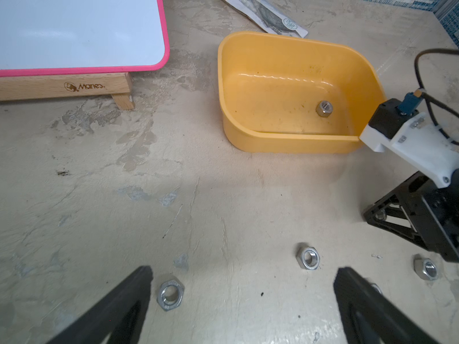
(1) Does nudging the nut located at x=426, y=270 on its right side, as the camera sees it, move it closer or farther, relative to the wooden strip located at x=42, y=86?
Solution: closer
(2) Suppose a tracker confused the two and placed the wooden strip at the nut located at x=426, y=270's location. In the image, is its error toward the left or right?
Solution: right
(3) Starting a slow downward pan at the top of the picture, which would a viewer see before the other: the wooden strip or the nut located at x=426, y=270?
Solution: the wooden strip
